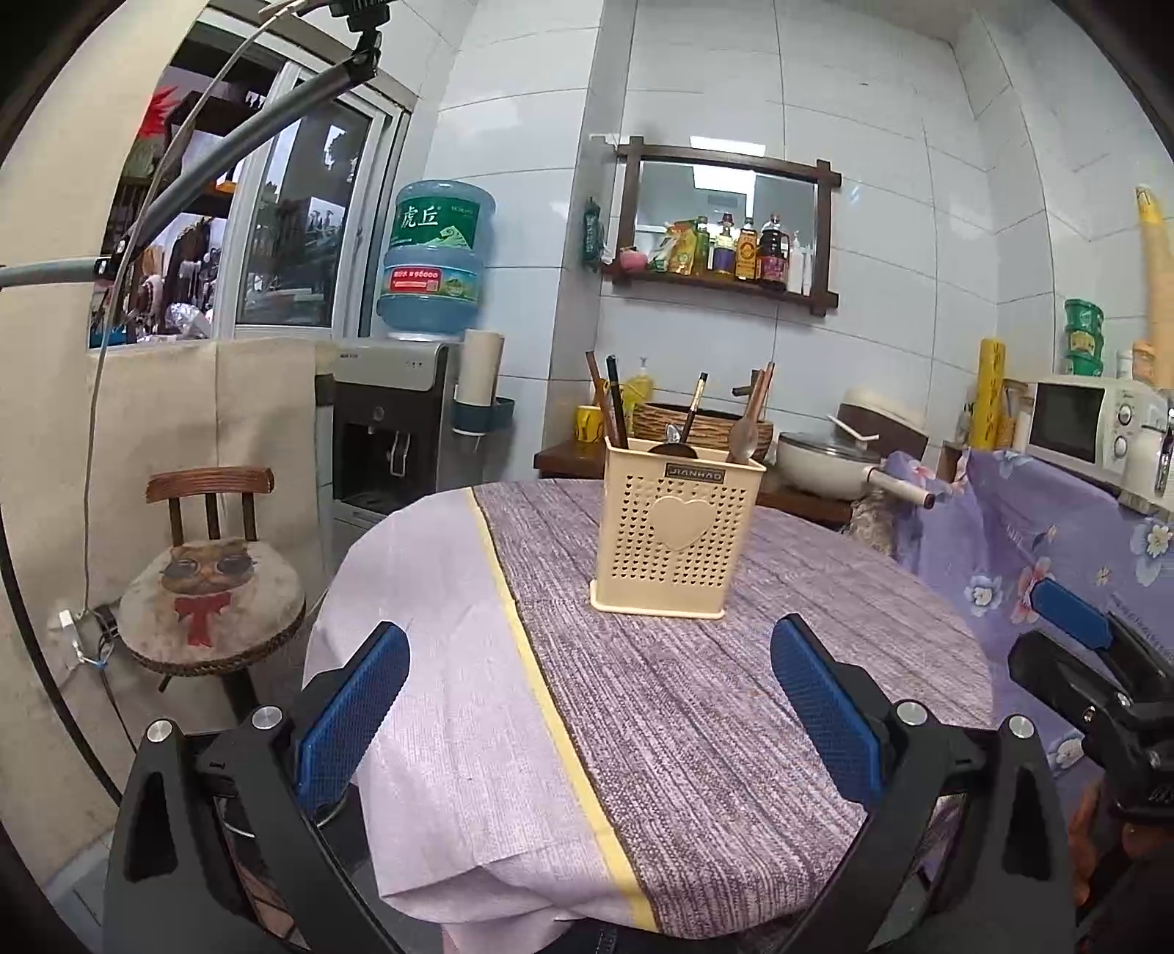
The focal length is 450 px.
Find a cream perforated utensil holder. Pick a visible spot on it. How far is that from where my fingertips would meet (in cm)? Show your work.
Where the fingertips would meet: at (587, 610), depth: about 13.1 cm
Cream perforated utensil holder: at (674, 521), depth: about 38.1 cm
Ahead = object depth - fingertip depth = 38.1 - 13.1 = 25.0 cm
Right of the fingertips: about 7.4 cm
Down from the fingertips: about -1.1 cm
Distance = sqrt(ahead^2 + right^2 + down^2) = sqrt(25.0^2 + 7.4^2 + (-1.1)^2) = 26.1 cm
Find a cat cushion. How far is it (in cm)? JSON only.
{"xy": [210, 604], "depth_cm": 42.4}
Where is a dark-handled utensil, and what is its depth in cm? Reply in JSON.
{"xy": [679, 448], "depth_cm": 36.9}
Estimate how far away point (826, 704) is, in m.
0.076
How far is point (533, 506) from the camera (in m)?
0.670
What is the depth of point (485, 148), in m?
0.984
